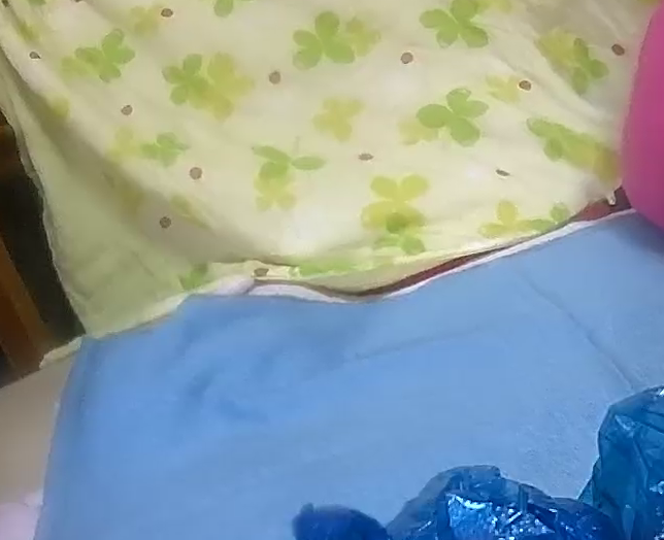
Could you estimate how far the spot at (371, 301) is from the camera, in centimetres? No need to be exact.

I'd estimate 73 centimetres.

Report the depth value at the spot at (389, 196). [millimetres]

Roughly 875 millimetres.

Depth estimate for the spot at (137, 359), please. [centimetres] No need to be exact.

It's about 66 centimetres away.

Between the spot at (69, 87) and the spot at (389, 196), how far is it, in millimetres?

The distance is about 557 millimetres.

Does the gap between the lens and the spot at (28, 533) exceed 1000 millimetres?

No

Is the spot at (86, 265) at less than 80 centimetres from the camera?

No

